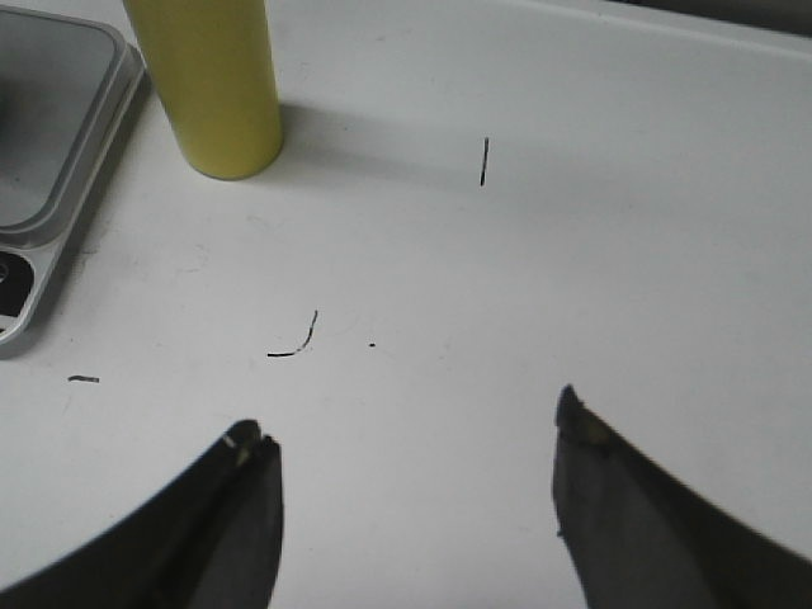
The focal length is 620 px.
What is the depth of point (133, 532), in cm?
7.7
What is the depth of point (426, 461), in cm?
32.0
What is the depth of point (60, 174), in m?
0.331
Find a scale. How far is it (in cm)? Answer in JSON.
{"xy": [71, 75], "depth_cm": 35.7}
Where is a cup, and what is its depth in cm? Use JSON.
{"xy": [204, 47], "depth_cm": 28.7}
